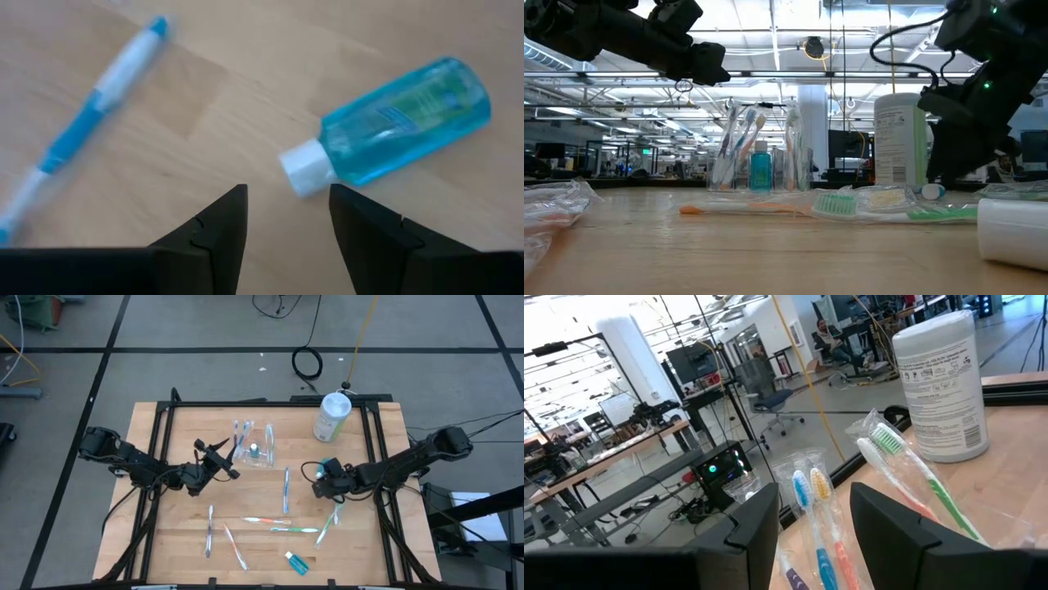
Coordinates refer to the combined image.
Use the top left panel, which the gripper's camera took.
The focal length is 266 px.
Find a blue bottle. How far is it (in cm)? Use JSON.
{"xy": [402, 123], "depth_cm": 11.9}
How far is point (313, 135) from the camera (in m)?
0.143
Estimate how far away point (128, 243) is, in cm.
15.1
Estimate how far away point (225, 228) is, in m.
0.068
